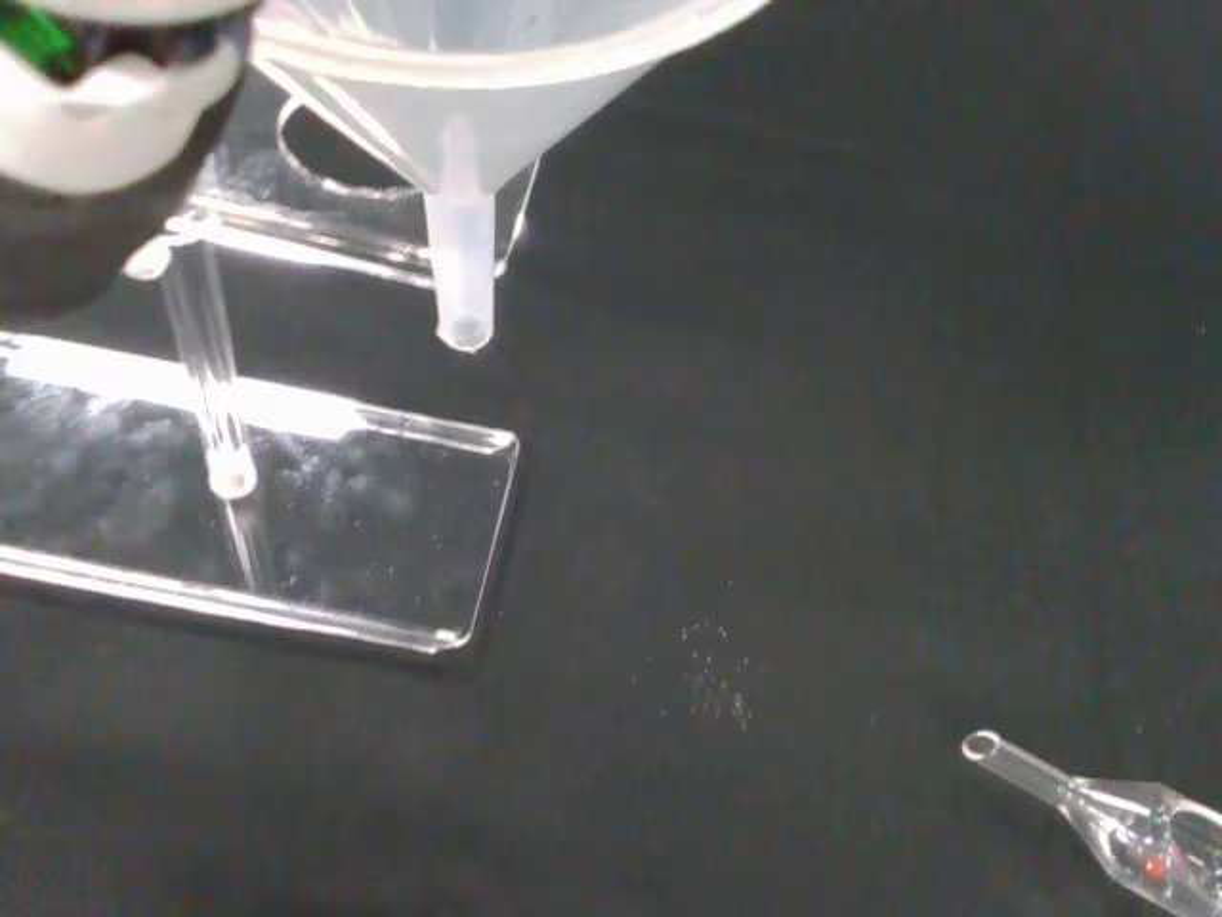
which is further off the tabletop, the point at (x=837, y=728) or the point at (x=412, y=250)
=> the point at (x=412, y=250)
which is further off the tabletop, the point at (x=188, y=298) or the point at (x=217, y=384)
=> the point at (x=188, y=298)
